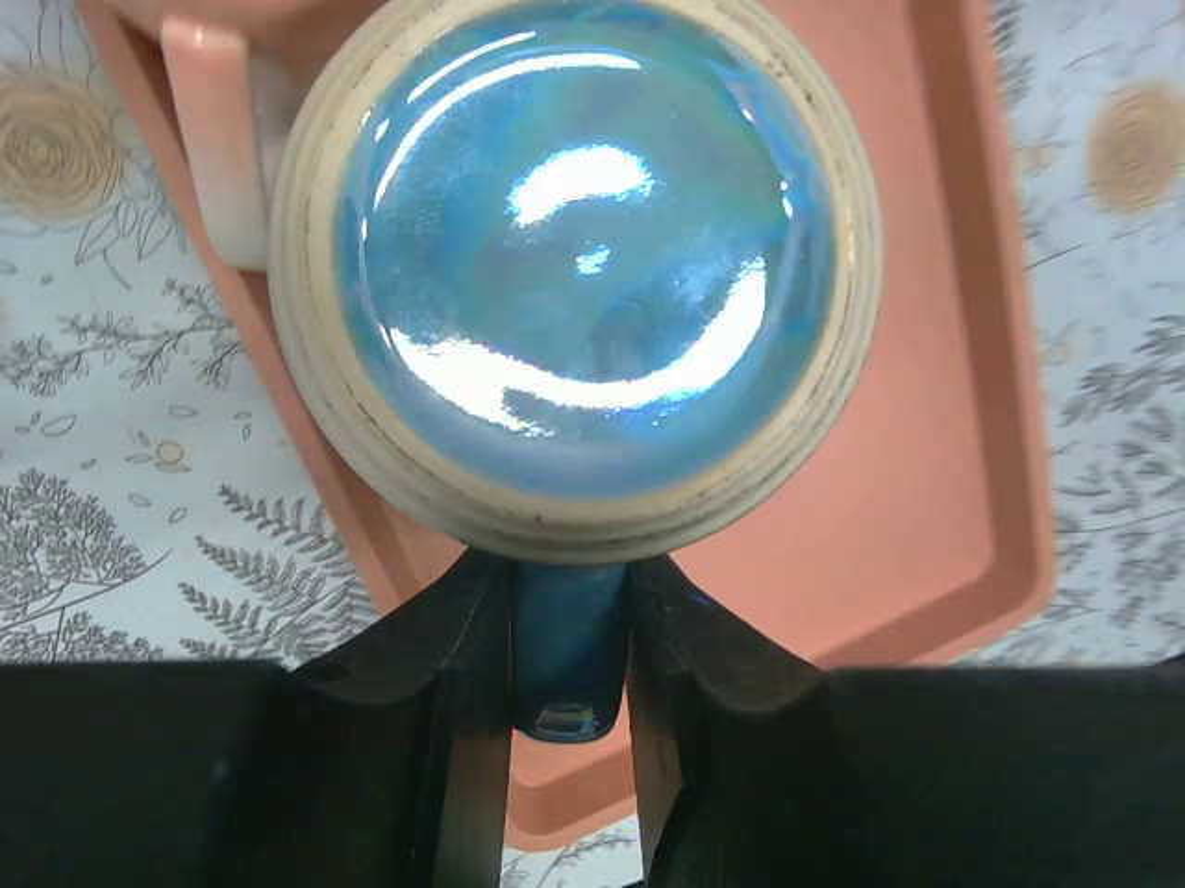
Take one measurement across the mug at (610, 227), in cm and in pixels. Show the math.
True size ≈ 8.3 cm
Endpoints: (316, 420), (831, 84)
Apparent size = √((831 − 316)² + (420 − 84)²) = 615 px
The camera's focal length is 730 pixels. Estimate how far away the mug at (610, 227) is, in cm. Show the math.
Distance from the camera = focal length × true size / apparent size = 730 × 8.3 / 615 = 9.9 cm
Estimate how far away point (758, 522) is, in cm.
26.2
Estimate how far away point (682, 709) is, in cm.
6.3
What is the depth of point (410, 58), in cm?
9.3
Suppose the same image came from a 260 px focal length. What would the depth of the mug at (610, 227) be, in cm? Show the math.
Distance from the camera = focal length × true size / apparent size = 260 × 8.3 / 615 = 3.5 cm
